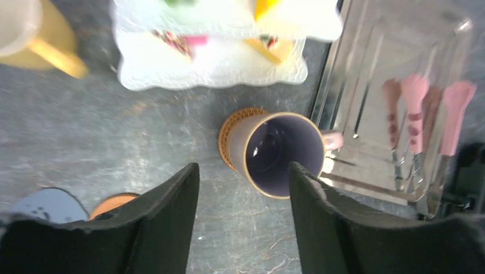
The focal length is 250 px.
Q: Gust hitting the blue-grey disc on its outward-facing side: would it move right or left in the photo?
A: Right
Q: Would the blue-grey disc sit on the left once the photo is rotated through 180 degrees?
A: No
